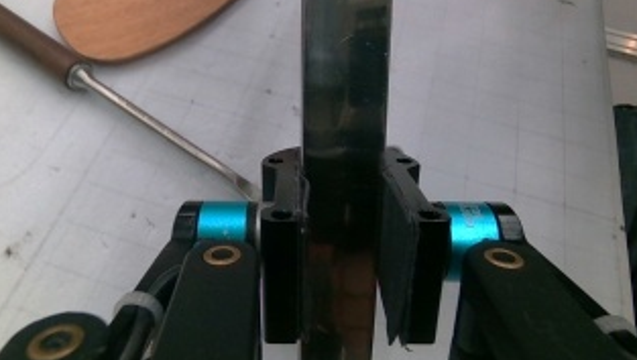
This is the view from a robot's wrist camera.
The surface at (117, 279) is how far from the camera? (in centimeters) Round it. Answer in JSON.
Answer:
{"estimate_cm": 18}
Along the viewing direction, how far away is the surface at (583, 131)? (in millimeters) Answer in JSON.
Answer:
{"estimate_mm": 242}
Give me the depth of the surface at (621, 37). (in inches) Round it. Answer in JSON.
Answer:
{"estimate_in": 49}
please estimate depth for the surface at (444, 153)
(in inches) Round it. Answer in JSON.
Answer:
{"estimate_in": 9}
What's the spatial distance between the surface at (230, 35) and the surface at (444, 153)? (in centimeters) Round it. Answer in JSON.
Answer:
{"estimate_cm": 14}
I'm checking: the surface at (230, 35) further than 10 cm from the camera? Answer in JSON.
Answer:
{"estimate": true}
